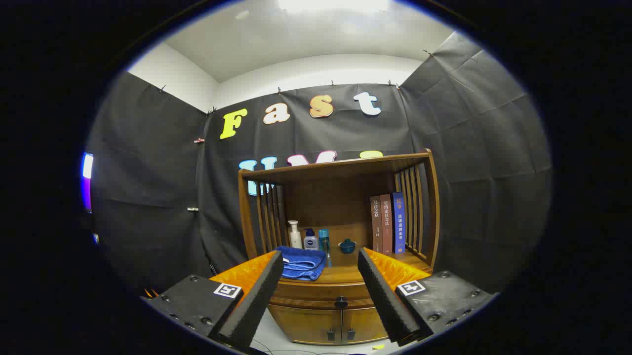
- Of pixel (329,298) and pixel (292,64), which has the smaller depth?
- Going with pixel (329,298).
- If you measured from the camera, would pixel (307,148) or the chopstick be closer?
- No chopstick in view, so I can't say.
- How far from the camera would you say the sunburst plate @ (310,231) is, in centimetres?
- I don't see the sunburst plate anywhere in the frame.
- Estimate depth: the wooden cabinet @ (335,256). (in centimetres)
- Roughly 60.2 cm from the viewpoint.
